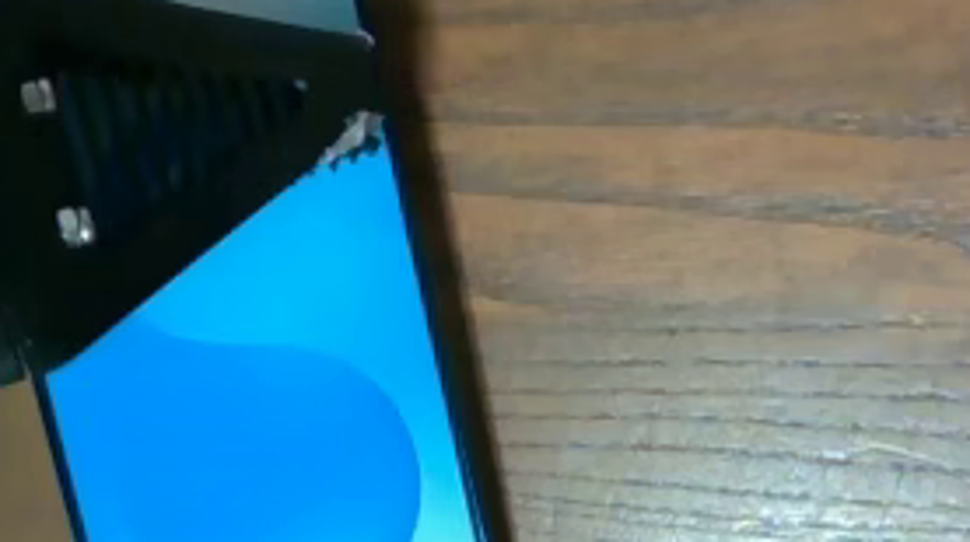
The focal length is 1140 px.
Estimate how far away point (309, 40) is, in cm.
20.1
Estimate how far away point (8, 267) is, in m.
0.171
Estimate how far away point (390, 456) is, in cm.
21.3
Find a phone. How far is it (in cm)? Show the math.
Position in the image: (253, 417)
Endpoints: (76, 529), (461, 435)
Size in the image = sqrt((461 - 76)**2 + (529 - 435)**2) = 396 px
Real size ~ 7.3 cm
Depth = focal length * real size / size in the image = 1140 * 7.3 / 396 = 21.0 cm
